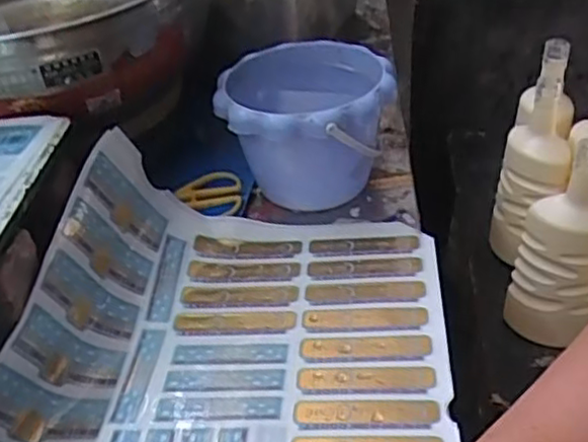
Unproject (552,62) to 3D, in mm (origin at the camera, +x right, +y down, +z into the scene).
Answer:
(352, -216, 928)

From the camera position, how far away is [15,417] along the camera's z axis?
1.494ft

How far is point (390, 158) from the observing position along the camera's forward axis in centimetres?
69.6

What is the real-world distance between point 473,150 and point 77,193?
3.112 ft

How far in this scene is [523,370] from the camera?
2.652 ft

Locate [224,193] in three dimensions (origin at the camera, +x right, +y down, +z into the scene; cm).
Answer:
(-6.5, -2.6, 64.6)

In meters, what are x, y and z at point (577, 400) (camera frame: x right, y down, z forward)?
(0.121, 0.077, 0.291)

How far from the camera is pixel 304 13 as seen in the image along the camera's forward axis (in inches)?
31.50

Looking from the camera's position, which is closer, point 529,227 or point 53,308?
point 53,308

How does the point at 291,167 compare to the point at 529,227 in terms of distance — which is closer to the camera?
the point at 291,167

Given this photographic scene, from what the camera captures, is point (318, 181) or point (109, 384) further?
point (318, 181)

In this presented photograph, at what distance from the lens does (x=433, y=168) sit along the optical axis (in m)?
1.323

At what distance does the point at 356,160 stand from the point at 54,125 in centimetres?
24.2

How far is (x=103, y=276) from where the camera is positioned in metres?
0.525

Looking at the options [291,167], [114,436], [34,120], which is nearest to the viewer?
[114,436]

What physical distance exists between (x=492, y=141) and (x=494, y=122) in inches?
1.49

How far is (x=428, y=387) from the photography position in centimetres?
46.3

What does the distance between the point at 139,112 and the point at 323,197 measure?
17.9 cm

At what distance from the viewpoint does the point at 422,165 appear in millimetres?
1322

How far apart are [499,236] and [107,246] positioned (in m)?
0.600

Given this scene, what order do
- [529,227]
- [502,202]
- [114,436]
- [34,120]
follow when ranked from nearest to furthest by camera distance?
[114,436], [34,120], [529,227], [502,202]

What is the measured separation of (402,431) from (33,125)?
346 mm

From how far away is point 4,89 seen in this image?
20.68 inches
